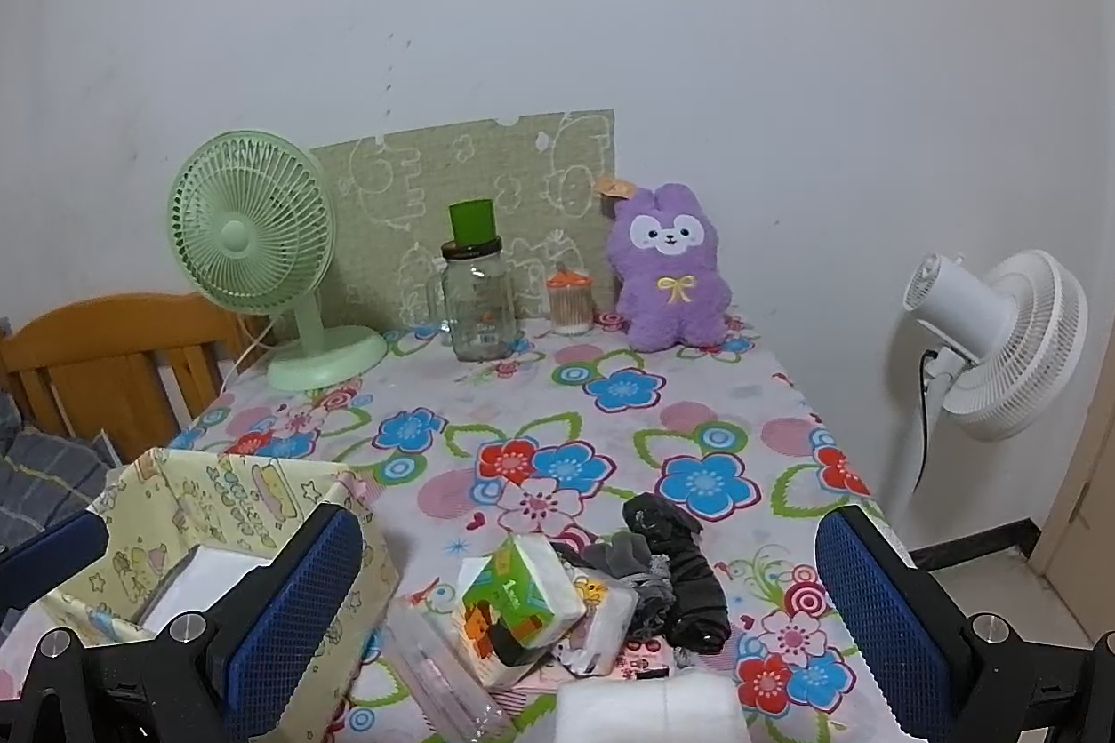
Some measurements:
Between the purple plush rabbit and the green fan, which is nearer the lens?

green fan

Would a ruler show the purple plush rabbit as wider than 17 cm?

no

